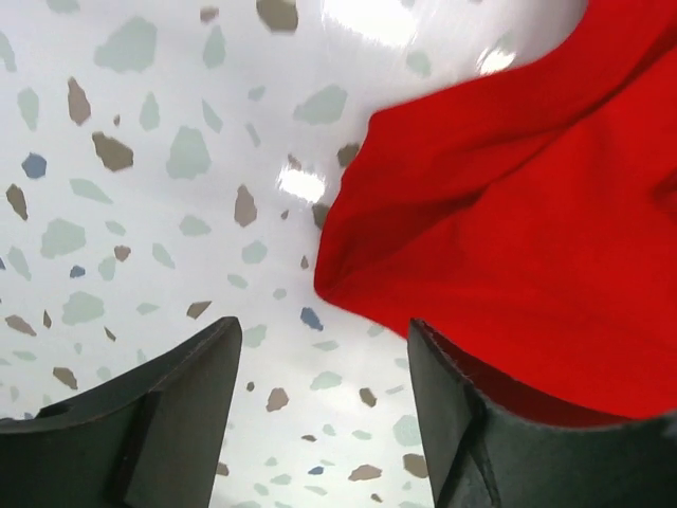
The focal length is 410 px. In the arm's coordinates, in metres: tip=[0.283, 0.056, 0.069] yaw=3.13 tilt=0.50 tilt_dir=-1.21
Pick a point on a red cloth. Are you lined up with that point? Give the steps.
Red cloth: at (530, 234)
Going straight down, the gripper lands at: (348, 267)
Offset right in the picture ≈ 0.080 m
Offset up in the picture ≈ 0.022 m
Picture right, in the arm's axes = (cos(yaw), sin(yaw)) = (cos(3.13), sin(3.13)) = (-1.000, 0.012)
Picture up, in the arm's axes = (-sin(yaw), cos(yaw)) = (-0.012, -1.000)
Move = offset right · picture right + offset up · picture up = 0.080 · (-1.000, 0.012) + 0.022 · (-0.012, -1.000) = (-0.080, -0.021) m
Target = tip + move = (0.283, 0.056) + (-0.080, -0.021) = (0.203, 0.035) m
Length of the move = √((-0.080)² + (-0.021)²) = 0.083 m
Lined up (within 0.02 m)? 0.083 ≥ 0.02, so no
